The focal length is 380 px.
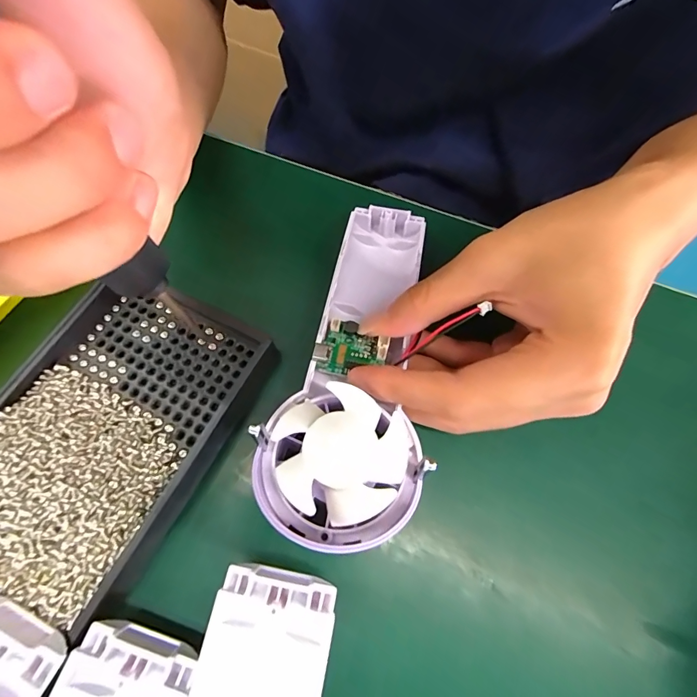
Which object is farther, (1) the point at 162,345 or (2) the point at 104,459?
(1) the point at 162,345

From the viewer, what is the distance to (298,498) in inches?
5.05

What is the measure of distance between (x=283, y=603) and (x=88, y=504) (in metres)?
0.087

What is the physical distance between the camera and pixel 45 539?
14.7 centimetres

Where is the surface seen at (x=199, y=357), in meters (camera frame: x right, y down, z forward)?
(-0.072, 0.004, 0.185)

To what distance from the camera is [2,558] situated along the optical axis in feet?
0.469

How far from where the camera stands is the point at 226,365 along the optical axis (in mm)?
184

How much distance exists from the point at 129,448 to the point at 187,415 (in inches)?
1.04

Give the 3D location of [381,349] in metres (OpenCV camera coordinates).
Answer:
(0.015, 0.001, 0.171)

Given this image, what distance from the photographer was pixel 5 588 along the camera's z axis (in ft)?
0.461

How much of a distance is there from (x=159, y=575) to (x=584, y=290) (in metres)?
0.206

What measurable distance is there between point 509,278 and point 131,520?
0.585ft

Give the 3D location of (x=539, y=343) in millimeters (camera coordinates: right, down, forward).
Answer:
(65, -2, 132)

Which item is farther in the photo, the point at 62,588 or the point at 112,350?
the point at 112,350

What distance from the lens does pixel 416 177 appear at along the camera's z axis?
31.1cm

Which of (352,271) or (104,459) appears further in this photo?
(352,271)

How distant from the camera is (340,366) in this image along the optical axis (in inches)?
6.71

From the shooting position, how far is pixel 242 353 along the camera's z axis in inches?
7.38

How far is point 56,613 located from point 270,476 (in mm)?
90

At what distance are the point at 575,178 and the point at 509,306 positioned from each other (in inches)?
7.02

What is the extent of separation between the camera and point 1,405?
0.164 meters
